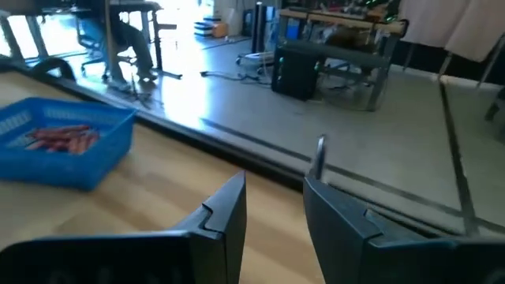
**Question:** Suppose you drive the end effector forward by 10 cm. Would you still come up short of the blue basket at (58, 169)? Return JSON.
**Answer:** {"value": true}

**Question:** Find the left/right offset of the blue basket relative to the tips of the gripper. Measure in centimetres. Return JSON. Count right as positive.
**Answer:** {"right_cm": -21.5}

